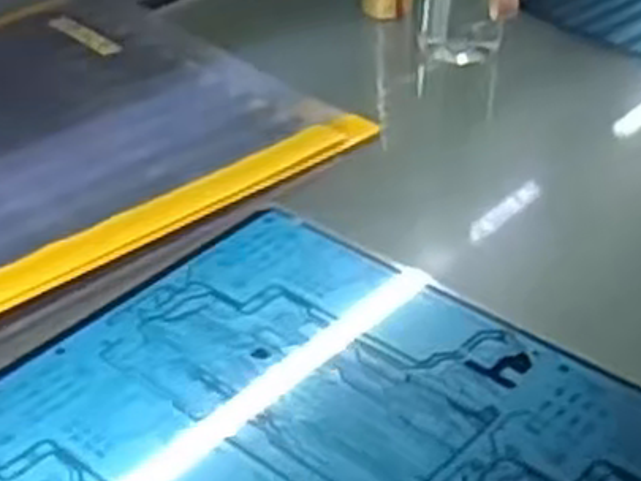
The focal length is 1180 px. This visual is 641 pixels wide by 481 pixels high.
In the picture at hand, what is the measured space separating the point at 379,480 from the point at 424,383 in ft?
0.29

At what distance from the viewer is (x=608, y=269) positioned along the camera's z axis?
5.617 ft

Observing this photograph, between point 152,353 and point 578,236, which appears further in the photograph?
point 578,236

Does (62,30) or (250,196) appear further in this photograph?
(62,30)

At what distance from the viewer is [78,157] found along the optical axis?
0.96 meters

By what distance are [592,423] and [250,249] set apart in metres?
0.27

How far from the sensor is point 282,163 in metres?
0.94

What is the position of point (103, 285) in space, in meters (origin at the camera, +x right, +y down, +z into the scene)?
(-0.151, 0.031, 0.815)

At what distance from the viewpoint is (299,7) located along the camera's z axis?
4.157 feet

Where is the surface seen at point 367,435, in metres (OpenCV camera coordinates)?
(0.028, 0.116, 0.702)

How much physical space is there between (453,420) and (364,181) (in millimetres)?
586

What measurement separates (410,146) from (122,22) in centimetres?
33.2

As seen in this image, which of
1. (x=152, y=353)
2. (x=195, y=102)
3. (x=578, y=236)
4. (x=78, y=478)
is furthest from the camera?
(x=578, y=236)

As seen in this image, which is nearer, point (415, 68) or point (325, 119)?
point (325, 119)

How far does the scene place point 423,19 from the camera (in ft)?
3.74

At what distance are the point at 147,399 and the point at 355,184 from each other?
600 millimetres

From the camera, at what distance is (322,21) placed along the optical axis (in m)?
1.26

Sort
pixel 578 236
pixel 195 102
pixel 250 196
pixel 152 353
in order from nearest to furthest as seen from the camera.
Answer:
pixel 152 353
pixel 250 196
pixel 195 102
pixel 578 236

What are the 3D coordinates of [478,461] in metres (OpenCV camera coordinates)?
(0.092, 0.129, 0.690)

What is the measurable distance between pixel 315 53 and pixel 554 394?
63.0cm

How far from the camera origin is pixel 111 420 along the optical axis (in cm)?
70.9

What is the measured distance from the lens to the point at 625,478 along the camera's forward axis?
68.3 centimetres

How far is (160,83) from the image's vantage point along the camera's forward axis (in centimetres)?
103.1
